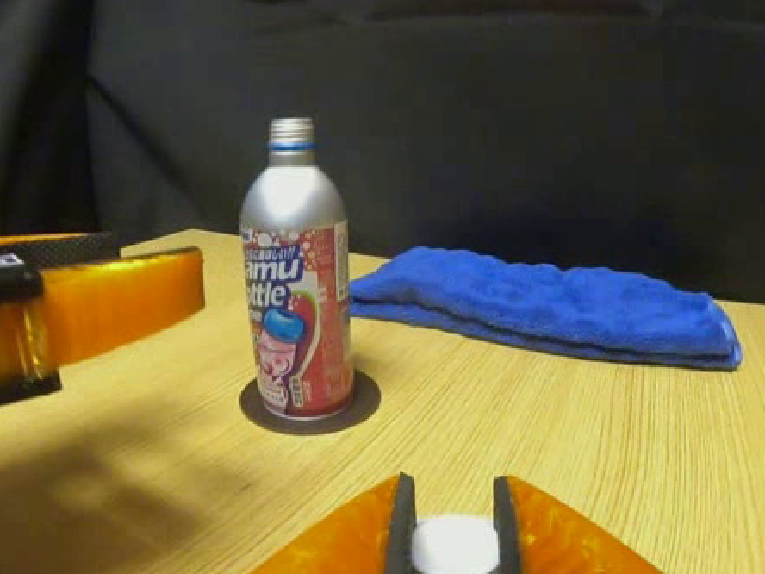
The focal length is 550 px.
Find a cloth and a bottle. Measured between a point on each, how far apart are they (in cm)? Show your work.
Cloth: pixel (584, 312), depth ≈ 45.5 cm
Bottle: pixel (293, 221), depth ≈ 28.0 cm
Difference across the image ≈ 21.3 cm
Depth difference = 45.5 - 28.0 = 17.5 cm
Distance = √(difference across the image² + depth difference²) = √(21.3² + 17.5²) = 27.6 cm
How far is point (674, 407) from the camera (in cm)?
34.3
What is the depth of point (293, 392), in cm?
31.4
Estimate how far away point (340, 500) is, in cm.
25.3
